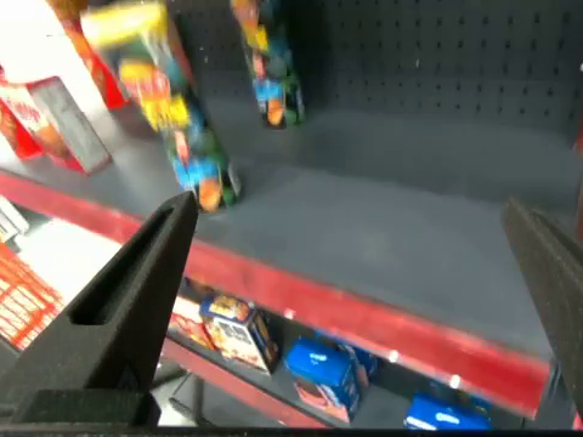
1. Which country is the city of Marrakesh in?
Morocco
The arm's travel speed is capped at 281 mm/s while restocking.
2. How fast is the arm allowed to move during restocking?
It may move at up to 281 mm/s.
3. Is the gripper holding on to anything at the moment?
No, nothing
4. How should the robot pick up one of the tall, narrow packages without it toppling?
Grip gently around the middle
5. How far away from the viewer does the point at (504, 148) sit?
That's 0.429 m.
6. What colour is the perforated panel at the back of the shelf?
The perforated back panel is dark grey or black.
